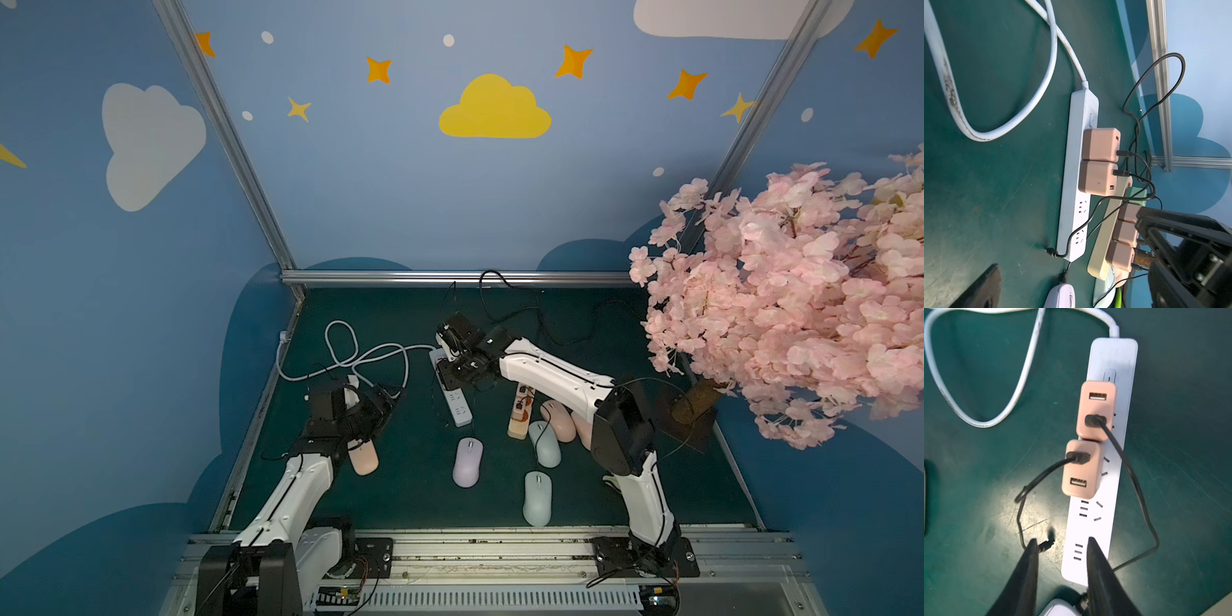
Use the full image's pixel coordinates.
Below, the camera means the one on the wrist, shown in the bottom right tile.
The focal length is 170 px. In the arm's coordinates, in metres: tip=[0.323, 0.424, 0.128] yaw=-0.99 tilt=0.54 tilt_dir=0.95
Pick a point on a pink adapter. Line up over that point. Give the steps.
Pink adapter: pixel (1096, 407)
Where the gripper would land: (1081, 510)
Error right in the picture ≈ 0.016 m
Error up in the picture ≈ 0.083 m
Picture right, in the arm's axes = (cos(yaw), sin(yaw)) = (cos(-0.99), sin(-0.99)) = (0.549, -0.836)
Picture up, in the arm's axes = (-sin(yaw), cos(yaw)) = (0.836, 0.549)
Move = error right × picture right + error up × picture up = 0.016 × (0.549, -0.836) + 0.083 × (0.836, 0.549) = (0.078, 0.032) m
Goal = tip + move = (0.323, 0.424) + (0.078, 0.032) = (0.401, 0.456) m
Distance to move = √(0.078² + 0.032²) = 0.084 m
Already lined up (within 0.02 m)? 0.084 ≥ 0.02, so no
